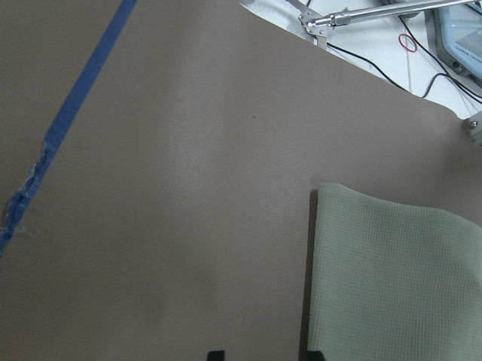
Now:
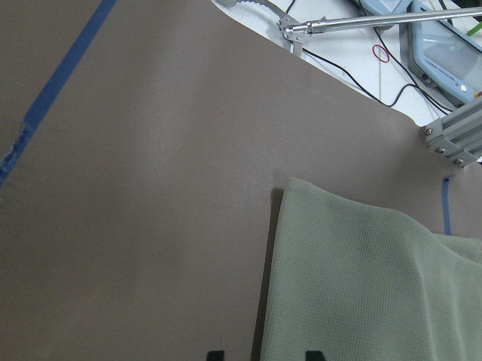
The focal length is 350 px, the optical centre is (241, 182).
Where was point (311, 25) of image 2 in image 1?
[334, 17]
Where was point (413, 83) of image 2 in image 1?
[443, 72]
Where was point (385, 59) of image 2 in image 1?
[412, 49]
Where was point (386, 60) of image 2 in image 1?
[414, 49]
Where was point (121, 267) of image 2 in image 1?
[157, 295]
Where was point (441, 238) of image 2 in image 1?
out of view
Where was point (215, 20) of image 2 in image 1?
[238, 18]
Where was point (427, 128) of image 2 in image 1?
[471, 121]
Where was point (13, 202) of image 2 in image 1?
[37, 230]
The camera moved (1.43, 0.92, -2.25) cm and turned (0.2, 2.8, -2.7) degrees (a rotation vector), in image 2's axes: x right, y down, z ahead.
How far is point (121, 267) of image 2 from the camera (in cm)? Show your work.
Match in image 1: (157, 295)
Lens distortion: small
Corrected for the turn = (157, 295) rotated by (-0.2, -2.8, 2.7) degrees = (133, 293)
Disparity in y = 293 - 267 = 26 px
Pixels from centre = 293 - 182 = 111 px
Depth = (focal length × move down - pixels from centre × move ahead) / disparity = (350 × 0.92 - 111 × (-2.25)) / 26 = (322 - (-249.75)) / 26 = 571.75 / 26 = 22.0 cm
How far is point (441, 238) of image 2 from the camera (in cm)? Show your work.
Match in image 1: out of view, so can't triangulate
Depth by eye ≈ 37.1 cm
